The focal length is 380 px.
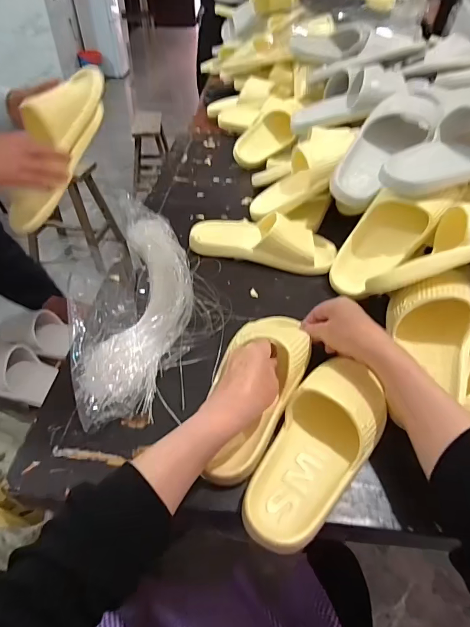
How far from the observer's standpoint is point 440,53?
828 millimetres

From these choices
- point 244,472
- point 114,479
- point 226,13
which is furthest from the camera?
point 226,13

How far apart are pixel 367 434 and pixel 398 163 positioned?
42.0cm

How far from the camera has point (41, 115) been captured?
2.048 feet

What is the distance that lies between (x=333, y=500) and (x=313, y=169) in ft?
1.777

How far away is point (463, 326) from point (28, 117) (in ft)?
2.368

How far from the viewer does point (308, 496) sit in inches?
15.24

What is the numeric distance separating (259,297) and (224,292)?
5.7cm

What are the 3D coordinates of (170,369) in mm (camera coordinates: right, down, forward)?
(-82, 71, 488)

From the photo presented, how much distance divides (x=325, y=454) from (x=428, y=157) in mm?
464

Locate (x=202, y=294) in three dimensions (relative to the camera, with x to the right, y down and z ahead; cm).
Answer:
(-4.9, -2.8, 57.8)

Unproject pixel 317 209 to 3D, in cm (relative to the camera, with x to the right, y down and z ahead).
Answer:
(16.1, -20.2, 74.8)

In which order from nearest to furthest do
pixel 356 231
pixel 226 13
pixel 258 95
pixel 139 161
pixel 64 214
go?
pixel 356 231
pixel 258 95
pixel 226 13
pixel 64 214
pixel 139 161

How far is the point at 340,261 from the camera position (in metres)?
0.618

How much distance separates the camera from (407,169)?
0.582 meters

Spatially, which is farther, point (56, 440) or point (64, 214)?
point (64, 214)

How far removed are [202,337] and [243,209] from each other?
382mm

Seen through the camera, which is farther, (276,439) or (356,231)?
(356,231)

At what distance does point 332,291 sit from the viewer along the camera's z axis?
634 mm

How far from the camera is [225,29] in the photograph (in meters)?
1.535

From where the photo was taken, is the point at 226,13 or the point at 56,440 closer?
the point at 56,440

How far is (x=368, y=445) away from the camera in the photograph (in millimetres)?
407

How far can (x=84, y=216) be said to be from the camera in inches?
77.66
